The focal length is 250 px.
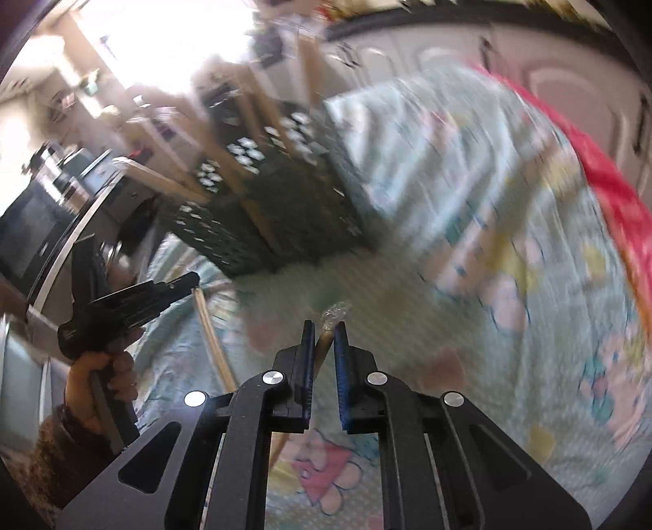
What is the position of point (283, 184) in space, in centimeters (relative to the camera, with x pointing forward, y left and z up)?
(16.8, 2.9, 5.9)

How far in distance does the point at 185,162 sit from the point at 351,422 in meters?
0.280

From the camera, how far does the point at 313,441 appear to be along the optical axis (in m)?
0.145

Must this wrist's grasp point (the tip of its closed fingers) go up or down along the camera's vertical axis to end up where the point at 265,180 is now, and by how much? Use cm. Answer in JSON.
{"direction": "up", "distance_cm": 9.7}

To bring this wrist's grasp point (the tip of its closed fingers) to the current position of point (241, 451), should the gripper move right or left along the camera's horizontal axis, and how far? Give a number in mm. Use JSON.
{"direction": "left", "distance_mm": 21}

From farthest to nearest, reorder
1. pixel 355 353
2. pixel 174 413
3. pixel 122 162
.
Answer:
pixel 122 162, pixel 355 353, pixel 174 413

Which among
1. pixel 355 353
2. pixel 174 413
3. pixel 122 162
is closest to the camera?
pixel 174 413

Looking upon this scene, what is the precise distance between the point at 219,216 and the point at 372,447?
209 millimetres

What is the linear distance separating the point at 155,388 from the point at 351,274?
28.5 cm

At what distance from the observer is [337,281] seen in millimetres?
213

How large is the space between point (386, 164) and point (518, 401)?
26.8 centimetres

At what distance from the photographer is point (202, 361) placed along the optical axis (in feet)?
0.754

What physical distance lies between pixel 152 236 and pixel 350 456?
4.192 ft

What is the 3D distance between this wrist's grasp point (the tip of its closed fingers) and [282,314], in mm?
99

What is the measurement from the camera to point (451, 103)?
0.295 metres

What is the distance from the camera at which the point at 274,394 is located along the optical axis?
0.072m

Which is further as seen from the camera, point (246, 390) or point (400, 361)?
point (400, 361)

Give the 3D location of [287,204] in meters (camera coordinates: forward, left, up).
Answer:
(0.184, 0.027, 0.048)

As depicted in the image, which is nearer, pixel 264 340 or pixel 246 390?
pixel 246 390

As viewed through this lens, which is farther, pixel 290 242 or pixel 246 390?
pixel 290 242

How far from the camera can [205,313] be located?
265 millimetres

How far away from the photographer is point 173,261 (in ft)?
1.251

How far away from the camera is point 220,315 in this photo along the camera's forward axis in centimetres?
25.5

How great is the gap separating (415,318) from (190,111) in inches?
10.17

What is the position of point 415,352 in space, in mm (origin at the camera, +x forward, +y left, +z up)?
(152, -61, -56)

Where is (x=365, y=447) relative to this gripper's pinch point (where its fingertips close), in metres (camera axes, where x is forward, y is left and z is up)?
(0.001, -0.026, -0.079)

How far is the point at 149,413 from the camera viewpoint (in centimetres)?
22.1
